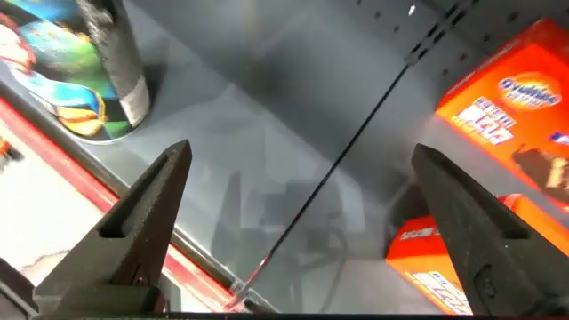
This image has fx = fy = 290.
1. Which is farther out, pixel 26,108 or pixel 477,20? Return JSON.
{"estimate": "pixel 477,20"}
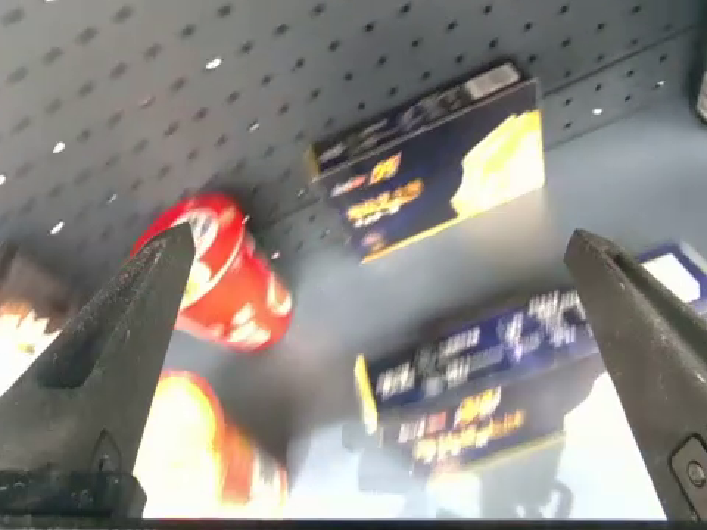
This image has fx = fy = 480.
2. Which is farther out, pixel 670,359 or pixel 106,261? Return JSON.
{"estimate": "pixel 106,261"}
